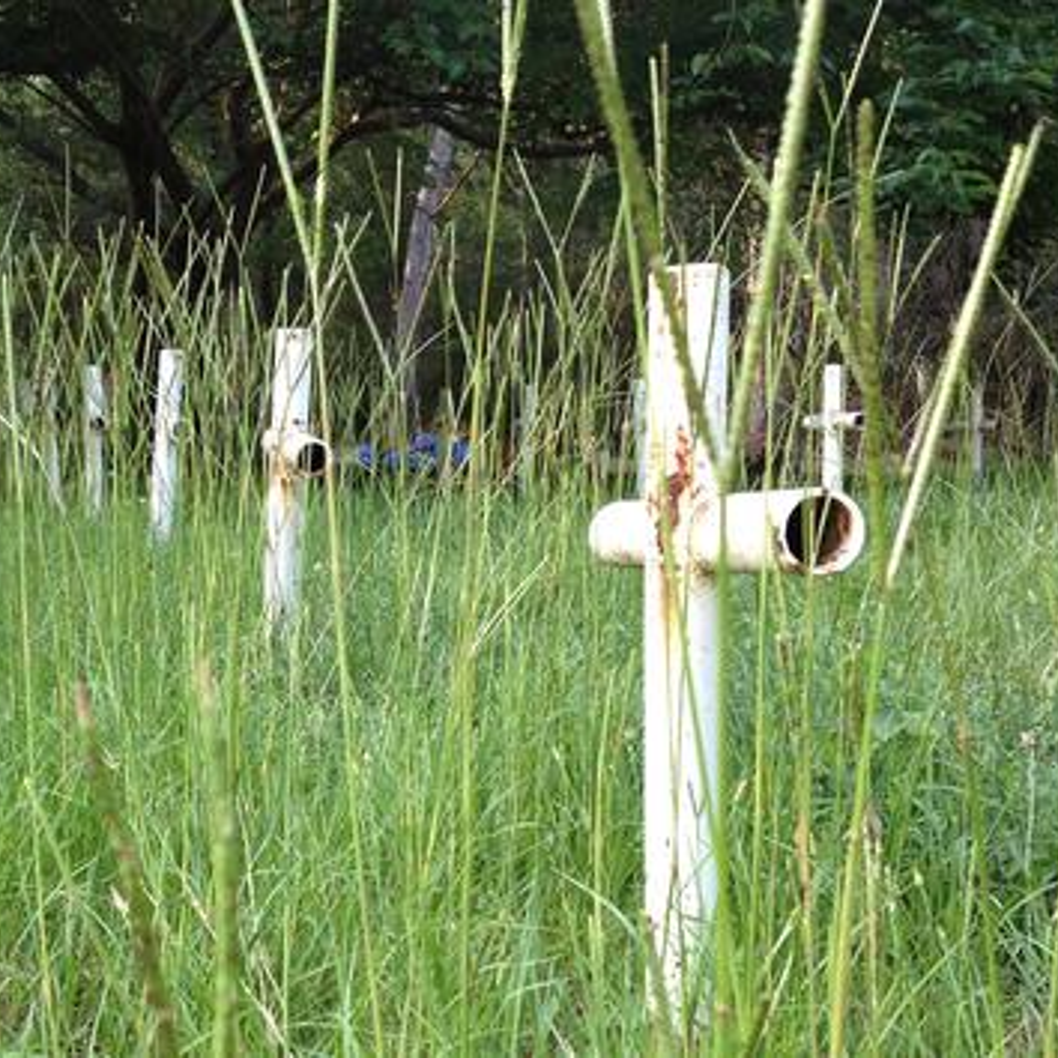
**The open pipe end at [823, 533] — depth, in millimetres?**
Somewhere near 2196mm.

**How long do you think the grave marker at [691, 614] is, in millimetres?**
close to 831mm

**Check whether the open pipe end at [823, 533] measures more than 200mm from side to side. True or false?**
False

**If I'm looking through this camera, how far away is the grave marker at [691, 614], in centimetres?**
About 256.6cm from the camera.

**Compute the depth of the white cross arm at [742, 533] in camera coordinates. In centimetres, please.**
Somewhere near 233.3cm.

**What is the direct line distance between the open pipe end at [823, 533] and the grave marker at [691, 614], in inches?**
Looks like 15.6in.

